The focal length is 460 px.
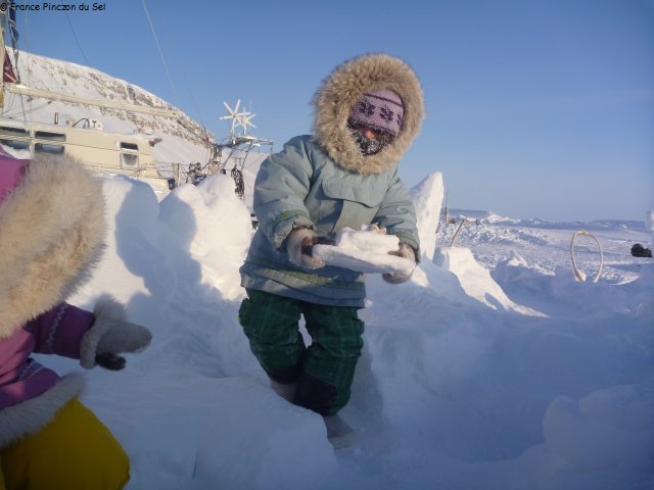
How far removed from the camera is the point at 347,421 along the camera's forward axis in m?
1.78

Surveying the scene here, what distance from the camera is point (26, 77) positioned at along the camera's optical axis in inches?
1265

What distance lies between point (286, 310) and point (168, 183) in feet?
35.7

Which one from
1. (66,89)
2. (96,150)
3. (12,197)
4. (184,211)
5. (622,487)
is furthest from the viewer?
(66,89)

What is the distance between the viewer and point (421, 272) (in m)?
3.40

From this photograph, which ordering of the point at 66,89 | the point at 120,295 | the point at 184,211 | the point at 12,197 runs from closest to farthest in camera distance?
the point at 12,197 < the point at 120,295 < the point at 184,211 < the point at 66,89

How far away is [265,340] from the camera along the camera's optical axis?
65.4 inches

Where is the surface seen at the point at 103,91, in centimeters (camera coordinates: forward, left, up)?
(4116, 2014, 1387)

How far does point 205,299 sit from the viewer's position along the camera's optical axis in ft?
7.95

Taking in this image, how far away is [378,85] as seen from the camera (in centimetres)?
169

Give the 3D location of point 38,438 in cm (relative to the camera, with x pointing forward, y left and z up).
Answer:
(89, 56, -38)

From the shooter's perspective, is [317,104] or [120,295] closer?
[317,104]

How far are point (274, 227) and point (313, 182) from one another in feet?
0.99

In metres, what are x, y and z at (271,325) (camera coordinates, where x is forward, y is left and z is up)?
(1.65, 0.20, -0.29)

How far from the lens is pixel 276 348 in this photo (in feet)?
5.46

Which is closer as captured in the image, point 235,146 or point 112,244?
point 112,244

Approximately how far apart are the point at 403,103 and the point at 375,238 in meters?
0.69

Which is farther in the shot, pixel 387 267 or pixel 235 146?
pixel 235 146

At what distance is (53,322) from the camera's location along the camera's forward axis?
1032 mm

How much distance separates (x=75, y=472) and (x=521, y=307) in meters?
4.49

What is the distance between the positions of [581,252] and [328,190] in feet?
37.6

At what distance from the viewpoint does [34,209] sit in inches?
33.1

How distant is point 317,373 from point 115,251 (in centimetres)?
124
